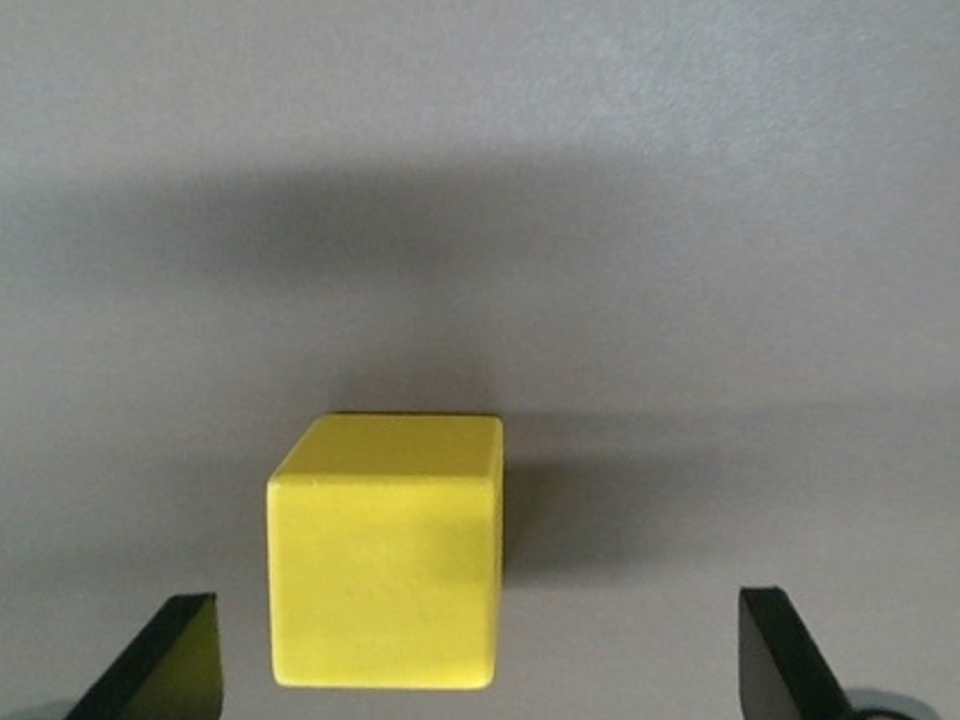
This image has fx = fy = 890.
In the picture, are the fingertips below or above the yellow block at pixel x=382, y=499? In the picture, the fingertips are below the yellow block at pixel x=382, y=499.
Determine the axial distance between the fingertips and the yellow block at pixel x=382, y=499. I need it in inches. Around 1.2 inches forward.
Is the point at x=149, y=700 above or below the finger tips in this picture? In the picture, the point at x=149, y=700 is below the finger tips.
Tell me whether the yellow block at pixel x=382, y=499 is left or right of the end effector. The yellow block at pixel x=382, y=499? left.
